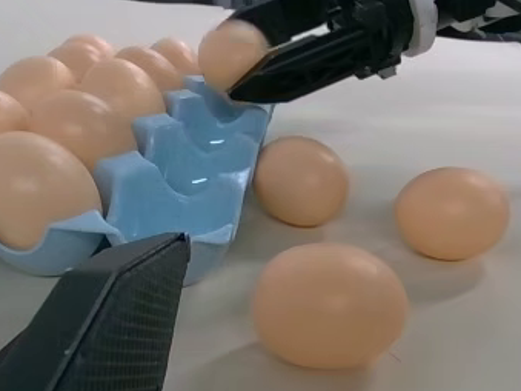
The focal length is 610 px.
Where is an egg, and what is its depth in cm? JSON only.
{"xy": [329, 304], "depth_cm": 18.1}
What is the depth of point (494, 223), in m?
0.25
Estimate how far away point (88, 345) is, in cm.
6.5
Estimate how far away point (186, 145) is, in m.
0.28
